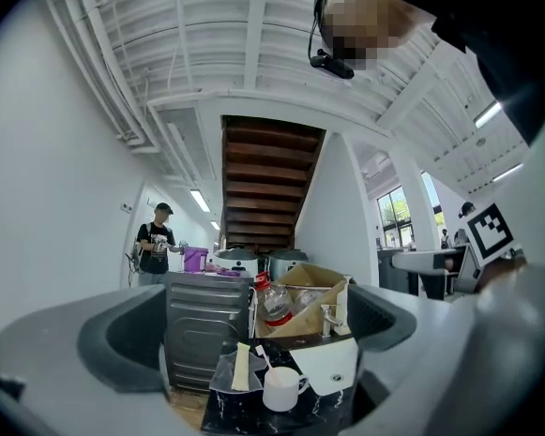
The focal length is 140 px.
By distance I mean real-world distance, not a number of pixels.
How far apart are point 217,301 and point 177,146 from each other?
1.91 m

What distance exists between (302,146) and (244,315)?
6.282 ft

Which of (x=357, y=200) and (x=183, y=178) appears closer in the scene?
(x=357, y=200)

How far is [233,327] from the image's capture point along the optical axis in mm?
643

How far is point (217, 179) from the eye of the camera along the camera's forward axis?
93.92 inches

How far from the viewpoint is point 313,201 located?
2.17 metres

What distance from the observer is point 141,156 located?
4.995 ft

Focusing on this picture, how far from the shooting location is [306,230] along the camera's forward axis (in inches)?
92.92

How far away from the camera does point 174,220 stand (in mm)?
2782

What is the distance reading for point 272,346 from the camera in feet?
1.61

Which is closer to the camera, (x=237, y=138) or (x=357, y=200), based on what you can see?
(x=357, y=200)

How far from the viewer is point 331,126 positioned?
1.37 m

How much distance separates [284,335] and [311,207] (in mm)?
1890

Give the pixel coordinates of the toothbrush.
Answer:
(266, 360)

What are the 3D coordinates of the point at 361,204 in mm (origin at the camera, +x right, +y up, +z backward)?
(820, 123, -1197)

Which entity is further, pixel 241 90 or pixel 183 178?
pixel 183 178

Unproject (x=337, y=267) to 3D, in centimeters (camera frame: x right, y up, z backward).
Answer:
(71.5, -54.1, -144.3)

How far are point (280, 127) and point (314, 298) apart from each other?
1.78m
